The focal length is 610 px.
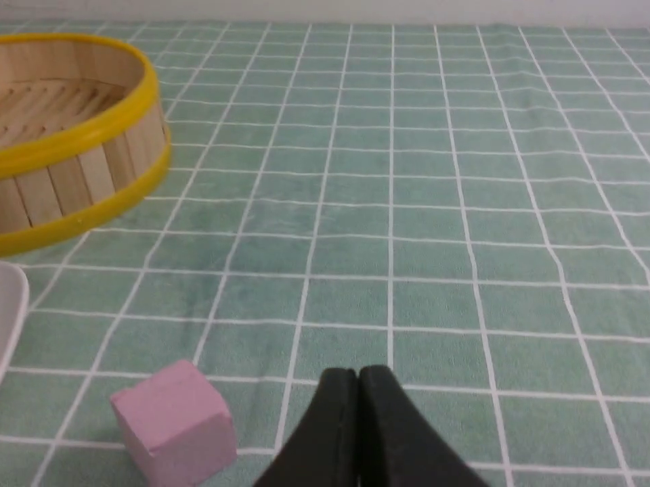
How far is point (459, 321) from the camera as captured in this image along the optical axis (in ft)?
1.103

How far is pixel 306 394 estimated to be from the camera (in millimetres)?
296

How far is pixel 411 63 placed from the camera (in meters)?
0.660

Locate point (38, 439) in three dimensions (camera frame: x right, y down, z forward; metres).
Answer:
(-0.130, 0.089, 0.278)

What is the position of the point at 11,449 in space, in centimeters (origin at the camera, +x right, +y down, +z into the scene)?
(-13.9, 9.2, 27.4)

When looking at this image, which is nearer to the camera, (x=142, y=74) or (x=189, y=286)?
(x=189, y=286)

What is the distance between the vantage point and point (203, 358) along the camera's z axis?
1.042 feet

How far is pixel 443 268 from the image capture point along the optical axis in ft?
1.227

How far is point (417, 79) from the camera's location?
624mm

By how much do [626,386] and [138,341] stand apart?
0.813 ft

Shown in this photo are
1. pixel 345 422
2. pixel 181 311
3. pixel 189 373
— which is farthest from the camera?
pixel 181 311

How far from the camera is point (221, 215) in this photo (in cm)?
42.7

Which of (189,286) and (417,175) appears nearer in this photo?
(189,286)

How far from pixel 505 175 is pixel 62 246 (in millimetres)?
317

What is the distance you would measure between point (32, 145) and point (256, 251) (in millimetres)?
145

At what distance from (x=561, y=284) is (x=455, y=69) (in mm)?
350

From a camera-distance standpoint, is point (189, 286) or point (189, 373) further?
point (189, 286)

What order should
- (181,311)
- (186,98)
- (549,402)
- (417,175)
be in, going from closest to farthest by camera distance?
(549,402), (181,311), (417,175), (186,98)

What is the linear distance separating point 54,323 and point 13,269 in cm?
3.6

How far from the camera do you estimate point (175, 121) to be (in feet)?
1.810

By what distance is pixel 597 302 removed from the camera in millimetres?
346

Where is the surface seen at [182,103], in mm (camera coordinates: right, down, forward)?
(-134, -132, 583)

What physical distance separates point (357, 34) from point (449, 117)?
9.68 inches
